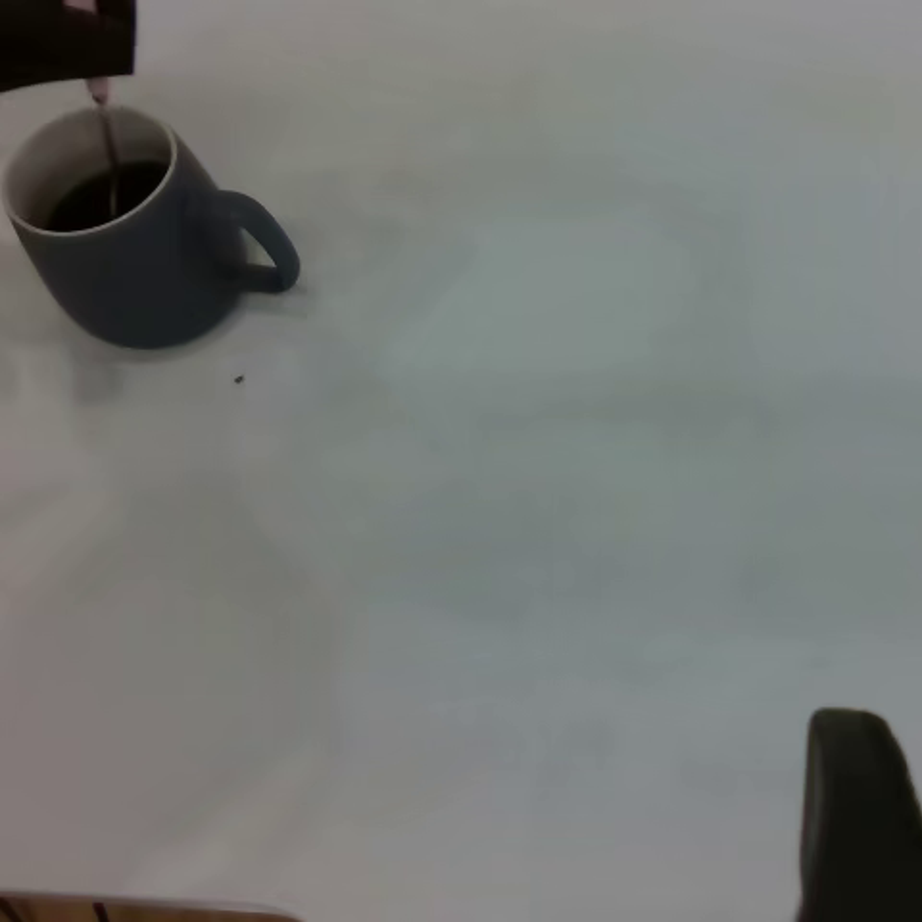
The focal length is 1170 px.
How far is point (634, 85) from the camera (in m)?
0.676
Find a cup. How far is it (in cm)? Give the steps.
Position in the image: (135, 269)
Edge pixels: (42, 281), (212, 179)
Apparent span = √((212 − 42)² + (281 − 179)²) = 198 px
Real span ≈ 9.1 cm
Distance = focal length × real span / apparent span = 1170 × 9.1 / 198 = 53.8 cm
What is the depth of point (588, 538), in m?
0.532
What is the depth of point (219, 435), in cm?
56.7
